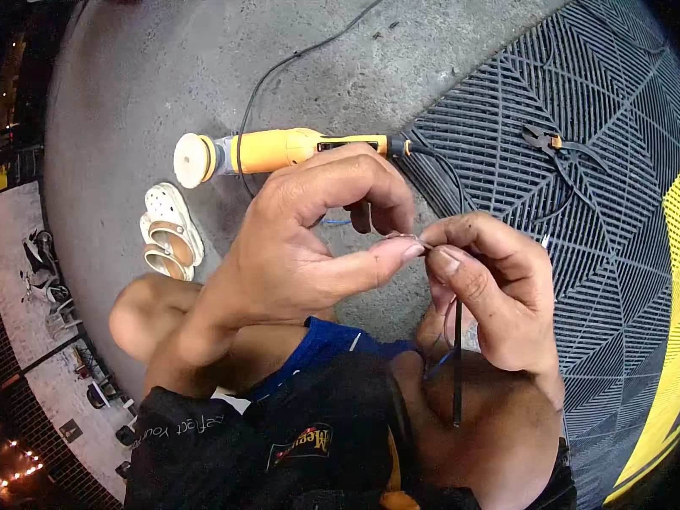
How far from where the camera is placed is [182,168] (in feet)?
1.292

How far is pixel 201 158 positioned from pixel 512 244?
442mm

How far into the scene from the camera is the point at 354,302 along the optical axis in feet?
1.773

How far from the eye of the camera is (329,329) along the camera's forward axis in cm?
40.8

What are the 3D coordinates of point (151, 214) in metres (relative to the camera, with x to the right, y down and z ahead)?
(-0.532, -0.113, 0.594)

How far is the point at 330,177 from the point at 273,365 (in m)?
0.324

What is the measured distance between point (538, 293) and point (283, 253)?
12.8cm

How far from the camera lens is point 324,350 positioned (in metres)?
0.378

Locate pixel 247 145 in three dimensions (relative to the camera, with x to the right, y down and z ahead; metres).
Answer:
(-0.158, -0.189, 0.405)

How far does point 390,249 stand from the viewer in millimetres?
122

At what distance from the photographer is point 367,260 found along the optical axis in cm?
12.2

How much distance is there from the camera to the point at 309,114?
42.3 centimetres

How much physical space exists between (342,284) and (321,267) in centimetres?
1.3

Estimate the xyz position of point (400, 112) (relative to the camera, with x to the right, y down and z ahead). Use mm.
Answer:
(100, -228, 369)

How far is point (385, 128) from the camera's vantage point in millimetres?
390

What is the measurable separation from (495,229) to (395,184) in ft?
0.189

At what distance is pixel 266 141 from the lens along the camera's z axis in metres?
0.391

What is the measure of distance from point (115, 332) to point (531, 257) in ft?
1.267
